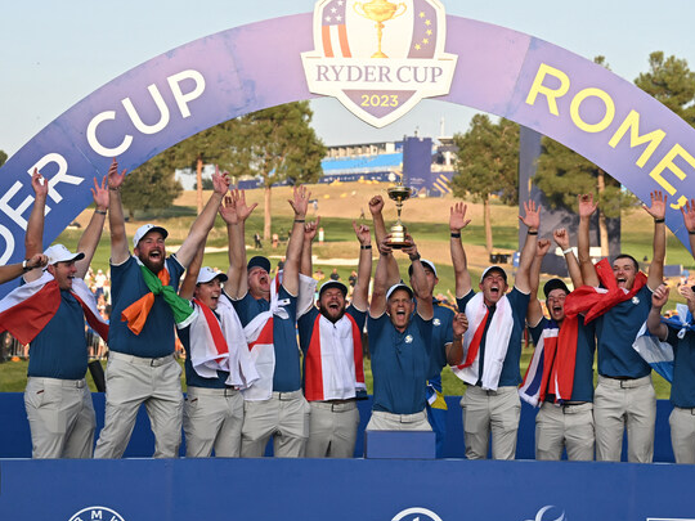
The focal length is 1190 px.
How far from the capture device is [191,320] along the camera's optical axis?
8276 mm

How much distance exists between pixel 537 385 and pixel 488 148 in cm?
4540

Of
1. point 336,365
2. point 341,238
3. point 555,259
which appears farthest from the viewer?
point 341,238

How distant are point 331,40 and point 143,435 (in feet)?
12.4

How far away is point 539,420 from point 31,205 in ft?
14.1

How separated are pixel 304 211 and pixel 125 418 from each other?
201cm

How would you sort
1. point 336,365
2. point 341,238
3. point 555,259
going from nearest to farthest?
1. point 336,365
2. point 555,259
3. point 341,238

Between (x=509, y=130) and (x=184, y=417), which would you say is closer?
(x=184, y=417)

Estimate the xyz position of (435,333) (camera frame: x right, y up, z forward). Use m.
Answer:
(0.66, -0.55, 8.86)

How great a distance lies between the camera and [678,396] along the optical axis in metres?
8.21

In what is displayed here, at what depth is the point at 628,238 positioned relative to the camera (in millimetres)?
68133

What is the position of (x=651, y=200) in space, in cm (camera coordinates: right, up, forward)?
(222, 44, 861)

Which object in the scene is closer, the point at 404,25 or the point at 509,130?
the point at 404,25

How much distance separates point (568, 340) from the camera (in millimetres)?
8396

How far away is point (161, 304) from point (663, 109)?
4.29 m

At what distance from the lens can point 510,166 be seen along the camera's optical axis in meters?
53.0

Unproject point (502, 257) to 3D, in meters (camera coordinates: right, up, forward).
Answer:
(5.94, 0.10, 45.36)

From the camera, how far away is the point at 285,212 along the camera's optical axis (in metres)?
78.0

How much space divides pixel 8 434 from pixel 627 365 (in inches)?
208

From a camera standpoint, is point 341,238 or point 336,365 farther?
point 341,238

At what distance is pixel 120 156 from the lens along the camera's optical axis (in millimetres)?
9479

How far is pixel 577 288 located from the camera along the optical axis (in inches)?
338

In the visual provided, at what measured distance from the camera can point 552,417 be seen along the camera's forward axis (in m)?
8.49
